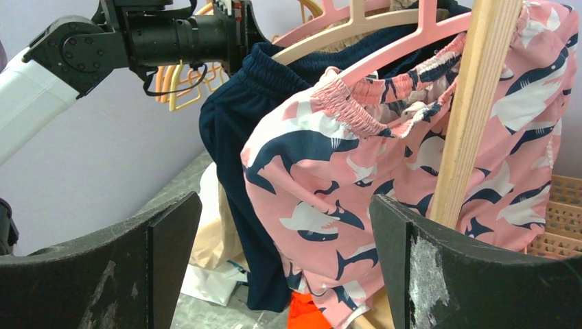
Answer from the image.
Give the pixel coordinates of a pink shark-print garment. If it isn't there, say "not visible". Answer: [329, 178]
